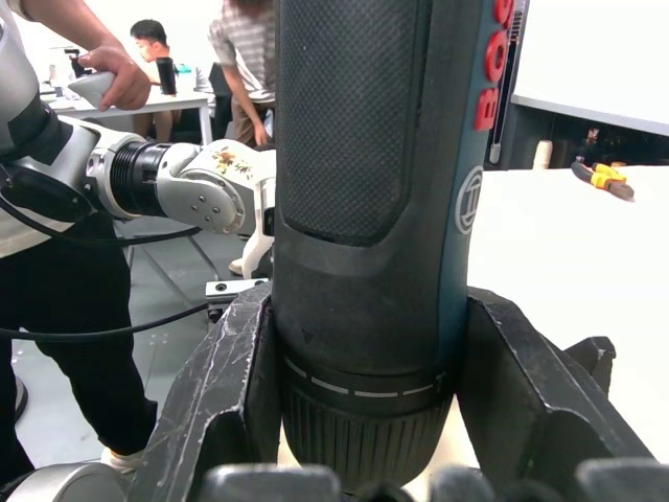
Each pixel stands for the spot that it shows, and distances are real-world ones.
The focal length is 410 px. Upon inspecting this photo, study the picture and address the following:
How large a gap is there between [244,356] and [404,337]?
0.026m

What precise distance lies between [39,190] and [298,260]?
0.272 metres

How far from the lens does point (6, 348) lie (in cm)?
58.3

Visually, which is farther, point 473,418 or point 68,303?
point 68,303

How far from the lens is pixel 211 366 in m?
0.064

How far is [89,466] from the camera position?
1.048 feet

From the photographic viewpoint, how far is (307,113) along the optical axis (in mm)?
64

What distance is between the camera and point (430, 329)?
70 mm

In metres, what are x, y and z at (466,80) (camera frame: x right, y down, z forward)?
(0.019, -0.024, 0.059)

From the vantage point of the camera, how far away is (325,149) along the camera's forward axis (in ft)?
0.208

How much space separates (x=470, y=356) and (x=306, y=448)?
1.52 inches

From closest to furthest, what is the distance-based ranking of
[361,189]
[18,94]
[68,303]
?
1. [361,189]
2. [18,94]
3. [68,303]

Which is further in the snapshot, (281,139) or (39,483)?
(39,483)

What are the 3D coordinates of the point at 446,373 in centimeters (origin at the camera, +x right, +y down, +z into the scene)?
(2.1, 2.4, 7.8)

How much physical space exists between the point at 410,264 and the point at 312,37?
37mm

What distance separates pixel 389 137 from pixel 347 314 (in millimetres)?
29

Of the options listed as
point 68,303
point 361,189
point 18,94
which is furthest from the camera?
point 68,303

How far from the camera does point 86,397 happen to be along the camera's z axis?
0.804 m

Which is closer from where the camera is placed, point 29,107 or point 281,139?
point 281,139

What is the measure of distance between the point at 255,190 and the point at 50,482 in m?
0.269

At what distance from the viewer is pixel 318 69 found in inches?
2.40

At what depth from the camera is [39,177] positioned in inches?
10.28

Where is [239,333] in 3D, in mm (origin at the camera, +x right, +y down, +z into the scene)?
(-17, 15, 72)
